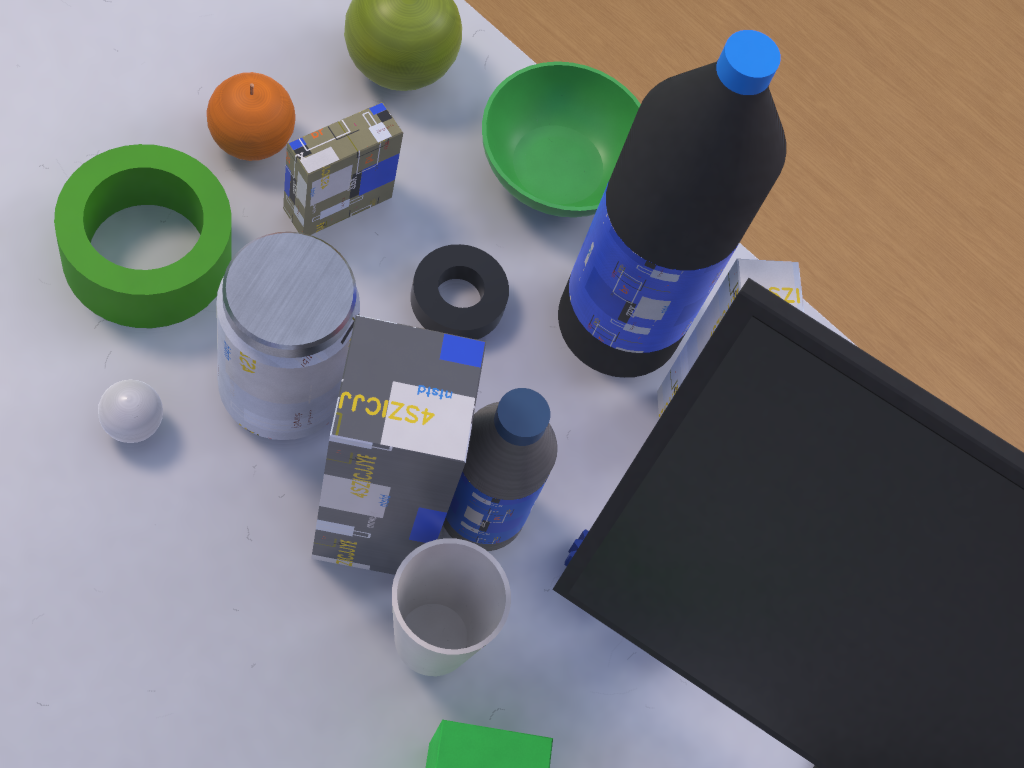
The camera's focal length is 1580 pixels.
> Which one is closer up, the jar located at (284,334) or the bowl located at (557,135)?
The jar
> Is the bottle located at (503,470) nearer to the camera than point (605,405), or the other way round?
The bottle located at (503,470)
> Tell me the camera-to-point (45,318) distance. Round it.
Around 103 cm
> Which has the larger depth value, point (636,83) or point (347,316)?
Point (636,83)
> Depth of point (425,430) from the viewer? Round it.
Around 82 cm
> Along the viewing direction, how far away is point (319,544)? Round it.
Around 97 cm
